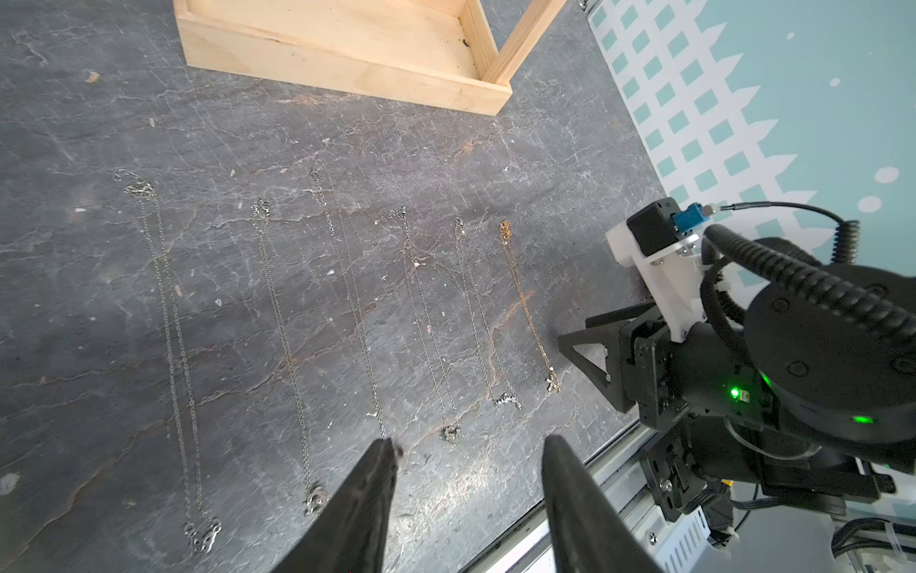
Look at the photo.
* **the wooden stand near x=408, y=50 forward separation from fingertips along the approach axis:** 0.366 metres
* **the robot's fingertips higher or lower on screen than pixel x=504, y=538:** higher
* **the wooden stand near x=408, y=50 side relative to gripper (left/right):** left
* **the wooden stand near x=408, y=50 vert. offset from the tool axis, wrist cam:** up: 0.139 metres
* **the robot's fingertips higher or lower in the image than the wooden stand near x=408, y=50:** lower
